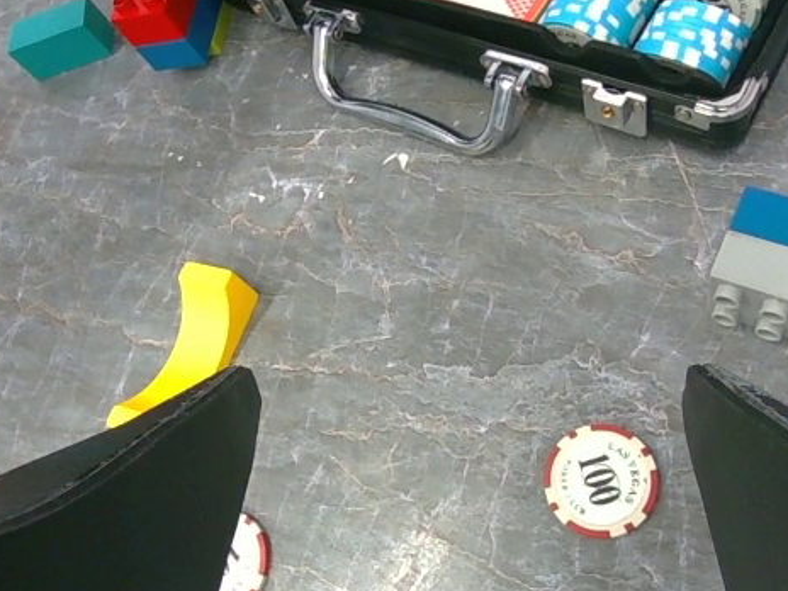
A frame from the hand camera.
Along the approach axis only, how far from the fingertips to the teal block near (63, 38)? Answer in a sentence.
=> Projected onto the approach axis, the distance from the fingertips to the teal block near (63, 38) comes to 0.294 meters.
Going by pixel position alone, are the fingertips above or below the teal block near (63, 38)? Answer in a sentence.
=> In the picture, the fingertips are below the teal block near (63, 38).
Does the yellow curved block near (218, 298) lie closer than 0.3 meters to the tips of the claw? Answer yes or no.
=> yes
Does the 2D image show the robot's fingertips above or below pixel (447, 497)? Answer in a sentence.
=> In the 2D image, the robot's fingertips are above pixel (447, 497).
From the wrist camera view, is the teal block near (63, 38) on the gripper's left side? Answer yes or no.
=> yes
